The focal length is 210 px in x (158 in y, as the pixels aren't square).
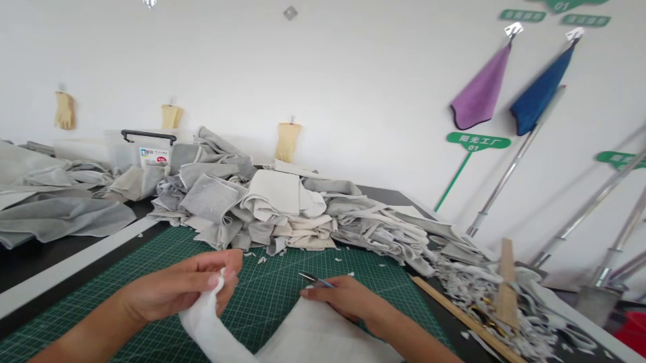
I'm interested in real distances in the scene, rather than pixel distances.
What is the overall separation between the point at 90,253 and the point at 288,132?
1.085 meters

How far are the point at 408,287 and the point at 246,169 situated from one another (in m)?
0.603

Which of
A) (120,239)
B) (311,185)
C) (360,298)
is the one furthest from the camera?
(311,185)

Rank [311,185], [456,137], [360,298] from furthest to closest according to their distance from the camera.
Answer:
1. [456,137]
2. [311,185]
3. [360,298]

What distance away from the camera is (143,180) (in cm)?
59.3

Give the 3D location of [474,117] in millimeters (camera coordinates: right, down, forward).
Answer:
(743, -434, 1221)

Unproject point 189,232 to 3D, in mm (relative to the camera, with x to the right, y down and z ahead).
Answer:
(-358, 180, 500)

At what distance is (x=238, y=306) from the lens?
0.335 meters

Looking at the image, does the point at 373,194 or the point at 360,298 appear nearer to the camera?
the point at 360,298

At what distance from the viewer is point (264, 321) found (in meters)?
0.324

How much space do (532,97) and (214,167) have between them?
1533 mm

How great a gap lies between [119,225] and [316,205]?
543 millimetres

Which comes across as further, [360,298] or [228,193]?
[228,193]

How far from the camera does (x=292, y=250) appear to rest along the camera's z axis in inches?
20.68

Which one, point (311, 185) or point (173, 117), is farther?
point (173, 117)

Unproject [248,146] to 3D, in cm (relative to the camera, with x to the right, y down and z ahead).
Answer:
(-49.0, -30.4, 128.3)

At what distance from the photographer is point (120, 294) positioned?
19.7cm

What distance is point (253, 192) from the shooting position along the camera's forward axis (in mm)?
512

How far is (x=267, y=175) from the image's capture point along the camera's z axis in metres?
0.613

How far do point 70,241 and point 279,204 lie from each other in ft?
1.653

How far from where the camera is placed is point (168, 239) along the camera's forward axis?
0.453 metres

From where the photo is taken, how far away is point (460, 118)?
4.091 feet

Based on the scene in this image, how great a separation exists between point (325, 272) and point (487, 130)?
1340 millimetres
